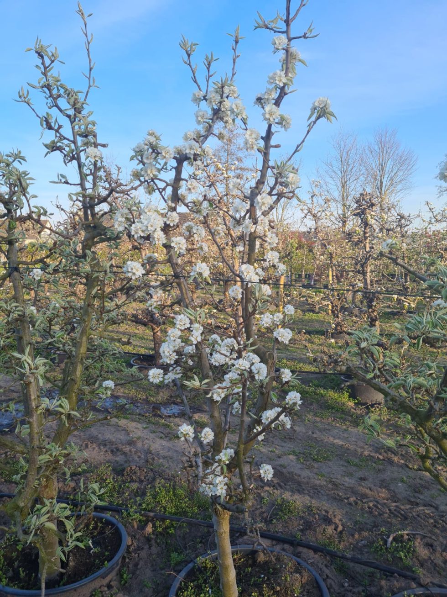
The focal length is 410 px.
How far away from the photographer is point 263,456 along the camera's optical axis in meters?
4.18

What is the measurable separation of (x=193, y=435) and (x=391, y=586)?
1684 millimetres

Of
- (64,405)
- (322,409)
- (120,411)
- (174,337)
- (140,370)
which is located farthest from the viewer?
(140,370)

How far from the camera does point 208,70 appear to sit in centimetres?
225

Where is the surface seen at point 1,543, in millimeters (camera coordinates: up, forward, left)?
(-1625, 2709, 1475)

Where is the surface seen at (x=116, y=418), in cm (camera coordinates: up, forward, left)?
(-147, 502, 132)

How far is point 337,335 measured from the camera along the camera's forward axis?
354 inches

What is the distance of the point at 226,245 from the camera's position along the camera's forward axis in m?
6.16

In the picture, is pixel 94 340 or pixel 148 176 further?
pixel 94 340

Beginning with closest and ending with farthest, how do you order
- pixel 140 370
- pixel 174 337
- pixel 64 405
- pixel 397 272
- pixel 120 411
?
pixel 174 337
pixel 64 405
pixel 120 411
pixel 140 370
pixel 397 272

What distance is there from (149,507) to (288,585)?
1.26 meters

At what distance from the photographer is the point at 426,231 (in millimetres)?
9000

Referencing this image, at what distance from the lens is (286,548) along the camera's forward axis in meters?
2.80

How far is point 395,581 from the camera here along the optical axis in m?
2.56

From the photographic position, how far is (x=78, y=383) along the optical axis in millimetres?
2467

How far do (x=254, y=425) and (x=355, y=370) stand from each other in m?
0.59

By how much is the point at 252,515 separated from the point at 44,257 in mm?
2447

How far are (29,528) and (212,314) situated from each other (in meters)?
1.52

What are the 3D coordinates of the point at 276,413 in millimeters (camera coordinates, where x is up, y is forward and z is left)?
(-543, 1933, -250)

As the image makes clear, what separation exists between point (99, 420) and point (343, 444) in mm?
3050

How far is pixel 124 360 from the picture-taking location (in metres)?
7.00

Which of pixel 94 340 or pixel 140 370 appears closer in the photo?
pixel 94 340

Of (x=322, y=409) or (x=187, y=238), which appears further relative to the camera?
(x=322, y=409)
